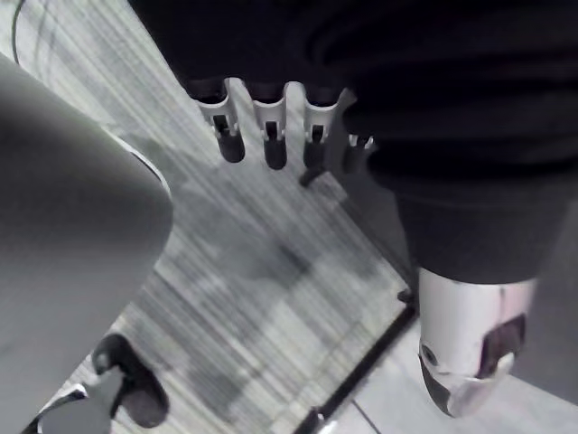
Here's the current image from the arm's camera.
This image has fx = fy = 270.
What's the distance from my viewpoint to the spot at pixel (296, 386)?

Maybe 632 mm.

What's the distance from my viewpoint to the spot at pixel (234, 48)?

Maybe 66 mm.

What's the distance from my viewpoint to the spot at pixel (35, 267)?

Maybe 117 mm.

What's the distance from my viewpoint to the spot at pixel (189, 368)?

Maybe 576 mm.

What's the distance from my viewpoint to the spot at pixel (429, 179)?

Maybe 67 mm.

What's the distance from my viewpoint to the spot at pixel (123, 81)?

Maybe 572 mm.

